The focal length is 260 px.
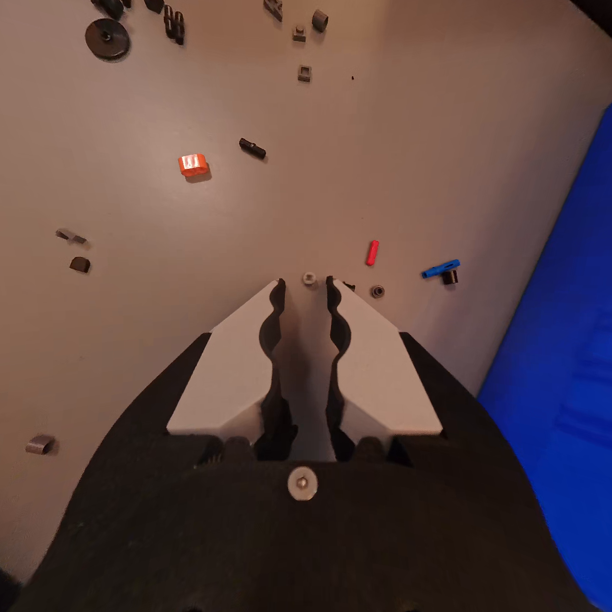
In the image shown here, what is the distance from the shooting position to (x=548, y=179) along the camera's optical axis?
17.7cm

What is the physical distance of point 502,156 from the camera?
0.573 feet

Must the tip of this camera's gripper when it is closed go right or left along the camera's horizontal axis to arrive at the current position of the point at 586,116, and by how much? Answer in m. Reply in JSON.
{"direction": "right", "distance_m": 0.199}

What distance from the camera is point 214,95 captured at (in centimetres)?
15.9

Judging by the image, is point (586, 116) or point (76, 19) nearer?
point (76, 19)

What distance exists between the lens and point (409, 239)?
16.6cm

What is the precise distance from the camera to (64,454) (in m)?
0.14

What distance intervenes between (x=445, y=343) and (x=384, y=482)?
13.6 centimetres

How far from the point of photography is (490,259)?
0.17 meters

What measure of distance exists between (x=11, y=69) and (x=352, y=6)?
21.1 centimetres

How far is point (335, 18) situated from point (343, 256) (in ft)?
0.52

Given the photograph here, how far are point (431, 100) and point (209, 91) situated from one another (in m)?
0.14

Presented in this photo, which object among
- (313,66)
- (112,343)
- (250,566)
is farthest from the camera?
(313,66)

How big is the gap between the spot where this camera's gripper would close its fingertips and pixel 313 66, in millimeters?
141

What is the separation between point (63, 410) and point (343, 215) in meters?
0.20

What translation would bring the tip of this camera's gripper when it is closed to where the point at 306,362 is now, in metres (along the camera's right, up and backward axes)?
(0.000, -0.049, -0.002)

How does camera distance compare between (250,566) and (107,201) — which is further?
(107,201)

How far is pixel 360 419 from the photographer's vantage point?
68 mm

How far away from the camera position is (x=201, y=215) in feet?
0.51

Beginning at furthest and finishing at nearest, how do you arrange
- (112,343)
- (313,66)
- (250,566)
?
(313,66) → (112,343) → (250,566)

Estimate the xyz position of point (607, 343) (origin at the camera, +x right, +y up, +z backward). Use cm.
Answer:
(12.5, -1.6, -10.6)

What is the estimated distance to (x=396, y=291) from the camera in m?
0.16

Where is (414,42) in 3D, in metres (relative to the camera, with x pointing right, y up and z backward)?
(0.074, 0.178, -0.174)

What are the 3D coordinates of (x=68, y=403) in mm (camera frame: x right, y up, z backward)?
(-131, -53, -141)

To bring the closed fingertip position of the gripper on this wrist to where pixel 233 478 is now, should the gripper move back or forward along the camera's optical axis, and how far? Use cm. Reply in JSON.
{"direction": "back", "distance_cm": 10.2}

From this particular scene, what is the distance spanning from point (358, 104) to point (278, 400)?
0.19 metres
